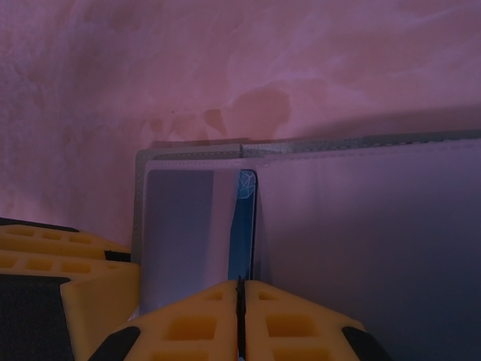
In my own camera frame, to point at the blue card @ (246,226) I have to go up.
